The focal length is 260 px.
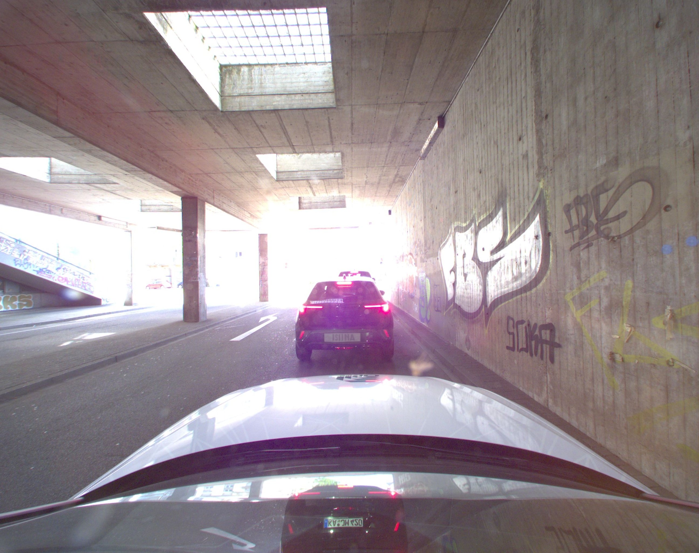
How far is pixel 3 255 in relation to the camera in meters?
11.3

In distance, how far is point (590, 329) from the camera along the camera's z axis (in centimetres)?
227

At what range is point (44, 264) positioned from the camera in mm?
12691

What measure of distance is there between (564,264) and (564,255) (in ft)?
0.27

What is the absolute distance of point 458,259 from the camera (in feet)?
16.6

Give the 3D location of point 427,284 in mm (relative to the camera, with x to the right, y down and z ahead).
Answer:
(2021, 262, 7209)

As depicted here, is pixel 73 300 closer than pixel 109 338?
No

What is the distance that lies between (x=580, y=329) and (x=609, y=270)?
59 cm

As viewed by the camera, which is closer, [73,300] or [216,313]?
[216,313]

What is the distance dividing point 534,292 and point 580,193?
3.59 ft

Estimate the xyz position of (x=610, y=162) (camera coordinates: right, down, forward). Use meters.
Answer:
(2.03, -0.88, 2.08)

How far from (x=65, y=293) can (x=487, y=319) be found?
21.0 metres

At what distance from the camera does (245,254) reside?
1887 inches

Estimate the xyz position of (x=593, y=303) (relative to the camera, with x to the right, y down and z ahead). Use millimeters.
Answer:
(2056, 245, 2245)

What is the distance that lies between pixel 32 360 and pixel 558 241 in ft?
27.0

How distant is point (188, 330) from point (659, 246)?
8.69 meters

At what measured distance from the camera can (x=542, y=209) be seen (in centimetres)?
279

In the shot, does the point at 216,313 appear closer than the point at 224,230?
Yes

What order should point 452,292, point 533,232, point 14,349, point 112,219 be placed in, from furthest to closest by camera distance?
point 112,219 > point 14,349 > point 452,292 > point 533,232

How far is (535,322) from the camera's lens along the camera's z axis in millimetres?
2951

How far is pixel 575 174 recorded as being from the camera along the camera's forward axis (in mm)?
2406

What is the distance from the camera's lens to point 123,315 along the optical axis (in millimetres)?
12004

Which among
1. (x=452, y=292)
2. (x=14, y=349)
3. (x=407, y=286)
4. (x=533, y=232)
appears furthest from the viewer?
(x=407, y=286)
